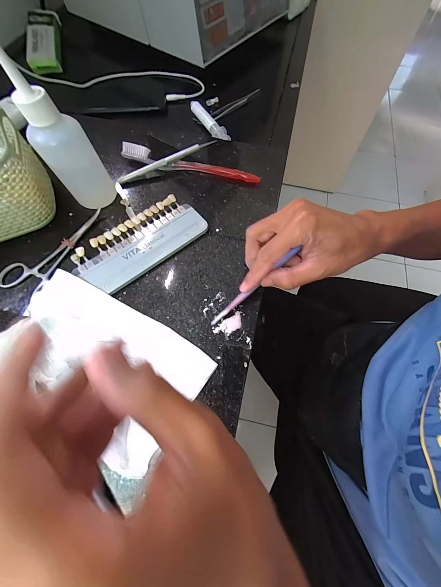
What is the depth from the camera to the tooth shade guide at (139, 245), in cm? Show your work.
Edge pixels: (81, 278), (193, 208)
Real size across the line of sight ≈ 15.1 cm
Size in the image = √((193 - 81)² + (278 - 208)²) = 132 px
Focal length ≈ 240 px
Depth = focal length · real size / size in the image = 240 · 15.1 / 132 = 27.5 cm
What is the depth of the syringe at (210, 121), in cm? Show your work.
Edge pixels: (190, 101), (230, 141)
Real size across the line of sight ≈ 9.1 cm
Size in the image = √((230 - 190)² + (141 - 101)²) = 57 px
Depth = focal length · real size / size in the image = 240 · 9.1 / 57 = 38.3 cm
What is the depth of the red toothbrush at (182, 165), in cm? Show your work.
Edge pixels: (122, 143), (259, 182)
Real size across the line of sight ≈ 19.2 cm
Size in the image = √((259 - 122)² + (182 - 143)²) = 142 px
Depth = focal length · real size / size in the image = 240 · 19.2 / 142 = 32.5 cm
